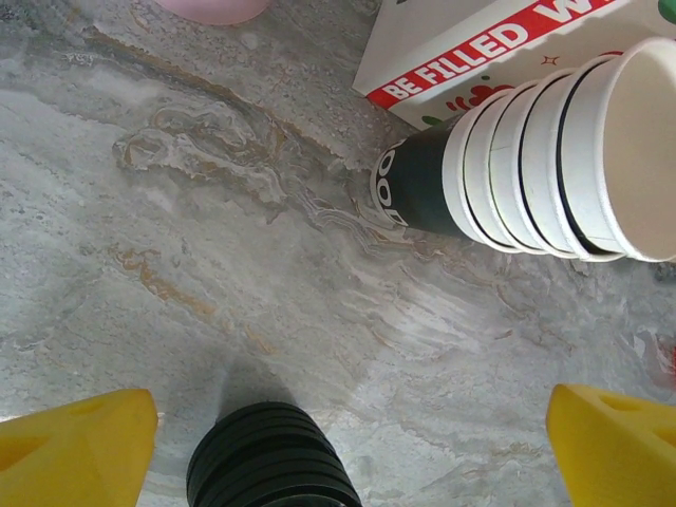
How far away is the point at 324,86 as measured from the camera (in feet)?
0.943

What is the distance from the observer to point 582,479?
0.081 meters

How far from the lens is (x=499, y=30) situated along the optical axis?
0.643ft

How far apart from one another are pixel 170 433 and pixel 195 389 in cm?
3.1

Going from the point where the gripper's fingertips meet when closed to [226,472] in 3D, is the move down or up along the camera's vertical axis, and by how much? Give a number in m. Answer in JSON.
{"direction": "down", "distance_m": 0.079}

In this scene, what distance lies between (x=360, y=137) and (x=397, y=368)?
0.599 ft

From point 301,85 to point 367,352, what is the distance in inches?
7.88

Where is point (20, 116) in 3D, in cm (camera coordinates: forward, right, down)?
(21.2, -16.7, -7.1)

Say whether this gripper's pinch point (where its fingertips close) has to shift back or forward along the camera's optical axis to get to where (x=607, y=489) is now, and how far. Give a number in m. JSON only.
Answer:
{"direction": "back", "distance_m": 0.020}

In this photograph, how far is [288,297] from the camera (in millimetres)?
288

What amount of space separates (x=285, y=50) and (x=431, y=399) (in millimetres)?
295

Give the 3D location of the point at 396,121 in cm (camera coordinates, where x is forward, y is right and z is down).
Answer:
(31.6, 4.1, -10.1)

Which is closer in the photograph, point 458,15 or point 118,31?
point 458,15

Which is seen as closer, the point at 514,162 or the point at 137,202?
the point at 514,162

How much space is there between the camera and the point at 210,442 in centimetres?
24.2

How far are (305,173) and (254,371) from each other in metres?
0.139

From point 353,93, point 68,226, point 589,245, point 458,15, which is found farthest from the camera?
point 353,93

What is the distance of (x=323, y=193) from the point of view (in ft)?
0.963

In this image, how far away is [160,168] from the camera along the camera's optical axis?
24.4 centimetres

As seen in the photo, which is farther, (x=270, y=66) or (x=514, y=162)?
(x=270, y=66)

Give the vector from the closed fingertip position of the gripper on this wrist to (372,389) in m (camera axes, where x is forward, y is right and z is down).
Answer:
(0.233, 0.022, 0.071)

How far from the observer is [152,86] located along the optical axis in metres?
0.239

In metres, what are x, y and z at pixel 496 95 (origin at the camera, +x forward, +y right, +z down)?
(0.210, 0.078, -0.081)

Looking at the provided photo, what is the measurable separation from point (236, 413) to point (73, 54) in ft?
0.731

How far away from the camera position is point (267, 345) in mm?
284

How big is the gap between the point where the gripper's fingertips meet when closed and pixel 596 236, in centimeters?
12.7

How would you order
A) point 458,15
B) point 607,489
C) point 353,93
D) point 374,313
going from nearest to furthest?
point 607,489
point 458,15
point 353,93
point 374,313
